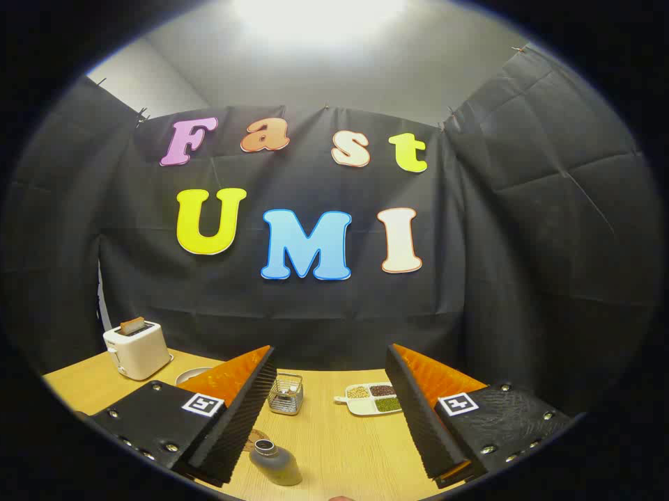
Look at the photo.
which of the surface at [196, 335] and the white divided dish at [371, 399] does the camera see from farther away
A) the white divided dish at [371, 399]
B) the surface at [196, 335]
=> B
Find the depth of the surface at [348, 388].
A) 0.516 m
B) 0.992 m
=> A
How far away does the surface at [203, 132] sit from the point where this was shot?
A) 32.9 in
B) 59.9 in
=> A
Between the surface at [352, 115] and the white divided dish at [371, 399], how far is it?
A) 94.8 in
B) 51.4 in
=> B
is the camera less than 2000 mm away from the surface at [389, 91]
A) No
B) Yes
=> B
